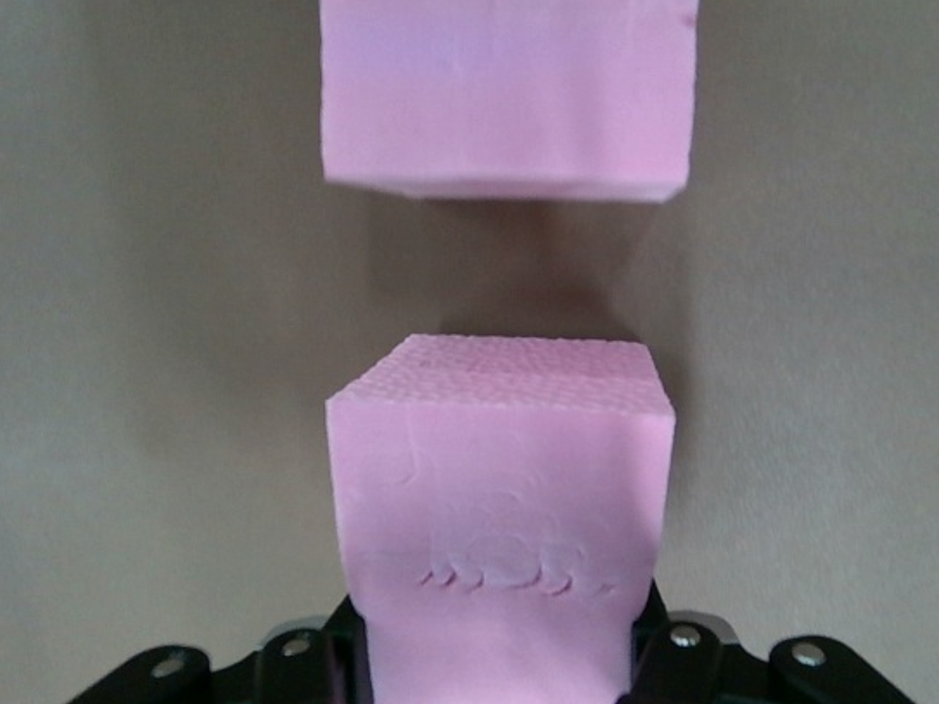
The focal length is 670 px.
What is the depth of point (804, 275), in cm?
16.6
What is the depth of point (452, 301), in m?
0.17
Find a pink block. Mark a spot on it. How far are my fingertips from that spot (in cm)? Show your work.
Where the fingertips would meet: at (510, 576), depth ≈ 16.4 cm
Pink block: at (502, 464), depth ≈ 11.1 cm
Ahead = object depth - fingertip depth = 11.1 - 16.4 = -5.3 cm
Right of the fingertips ≈ 0.2 cm
Down from the fingertips ≈ -3.8 cm
Distance = sqrt(ahead^2 + right^2 + down^2) = sqrt((-5.3)^2 + 0.2^2 + (-3.8)^2) = 6.5 cm
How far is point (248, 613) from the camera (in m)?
0.20
